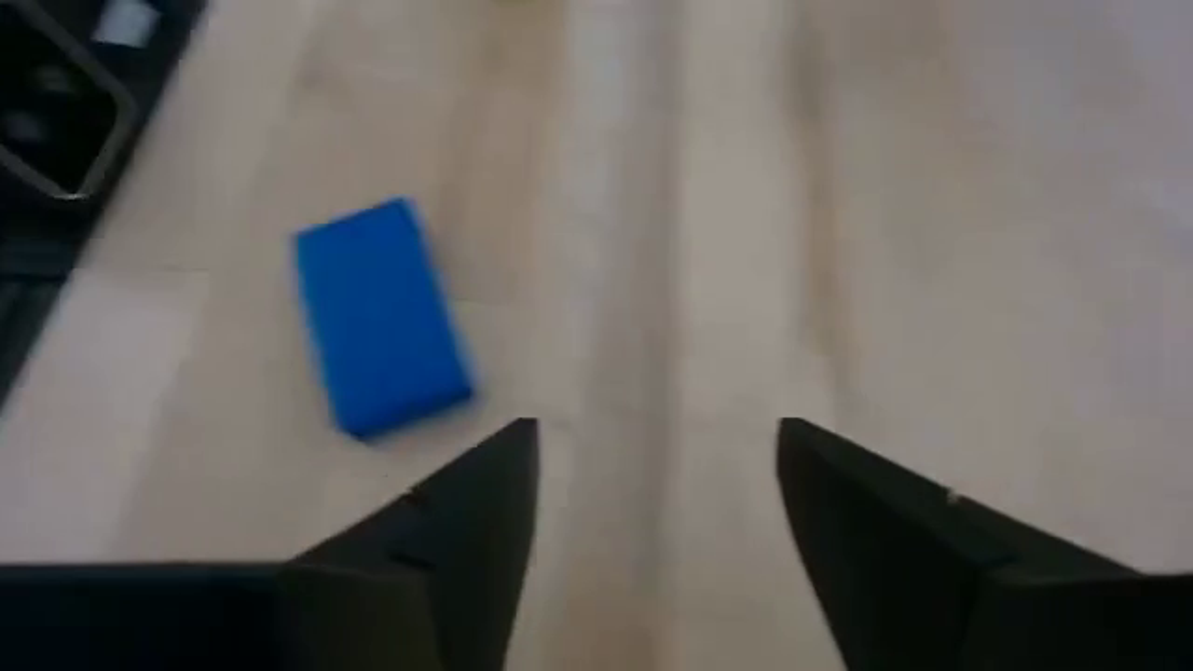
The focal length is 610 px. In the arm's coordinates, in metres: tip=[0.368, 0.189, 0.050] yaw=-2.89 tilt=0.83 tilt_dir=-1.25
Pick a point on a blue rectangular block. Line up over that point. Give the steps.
Blue rectangular block: pixel (381, 319)
Spot straight below the gripper: (656, 499)
Gap right in the image ≈ -0.068 m
Gap up in the image ≈ 0.040 m
Image right, in the arm's axes = (cos(yaw), sin(yaw)) = (cos(-2.89), sin(-2.89)) = (-0.969, -0.249)
Image up, in the arm's axes = (-sin(yaw), cos(yaw)) = (0.249, -0.969)
Move = gap right × image right + gap up × image up = -0.068 × (-0.969, -0.249) + 0.040 × (0.249, -0.969) = (0.076, -0.022) m
Target = tip + move = (0.368, 0.189) + (0.076, -0.022) = (0.444, 0.167) m
Distance to move = √(0.076² + (-0.022)²) = 0.079 m
Already lined up (within 0.02 m)? 0.079 ≥ 0.02, so no
